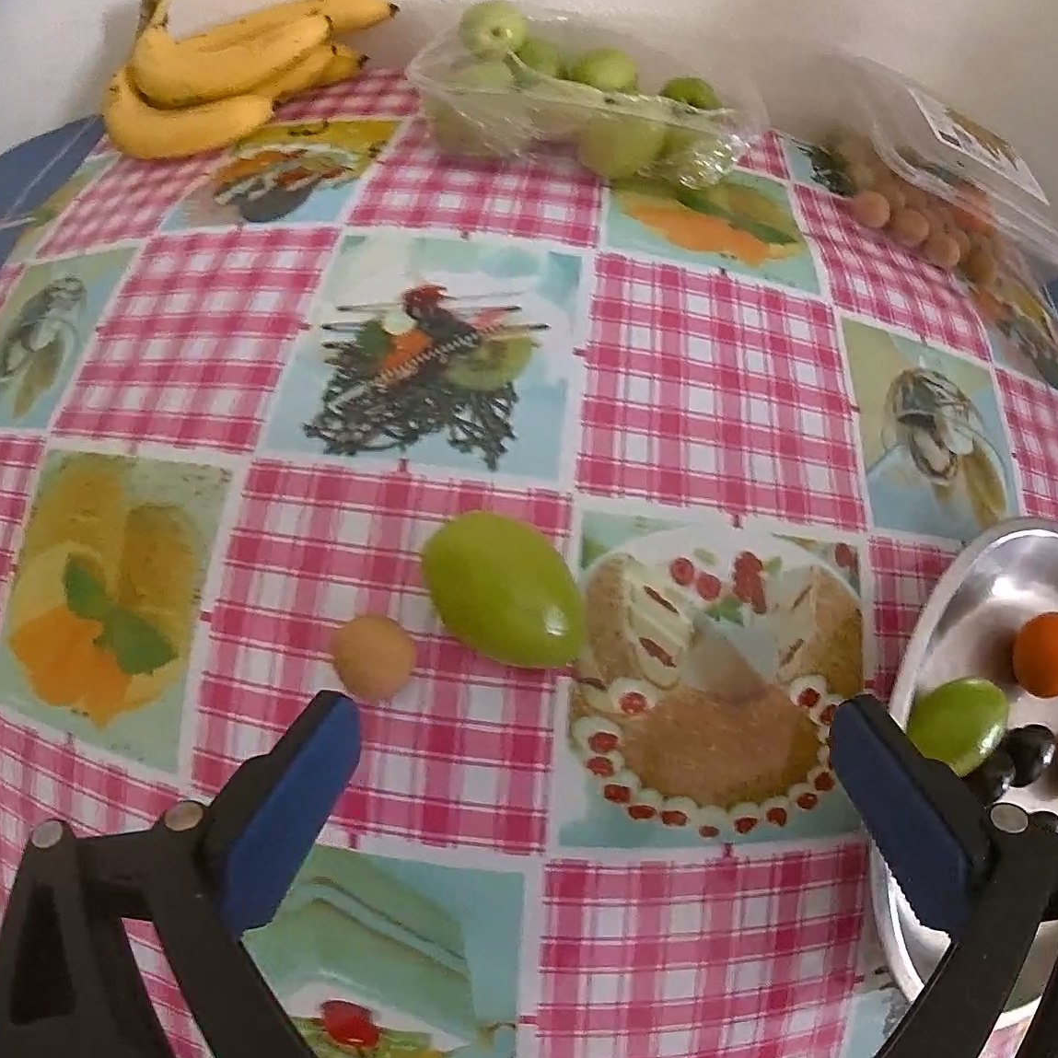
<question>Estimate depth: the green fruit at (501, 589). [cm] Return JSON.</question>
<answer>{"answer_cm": 15.3}</answer>
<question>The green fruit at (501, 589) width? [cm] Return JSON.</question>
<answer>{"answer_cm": 3.9}</answer>
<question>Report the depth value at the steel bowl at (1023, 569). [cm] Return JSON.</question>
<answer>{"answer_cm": 20.8}</answer>
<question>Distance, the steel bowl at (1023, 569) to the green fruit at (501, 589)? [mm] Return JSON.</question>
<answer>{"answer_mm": 233}</answer>
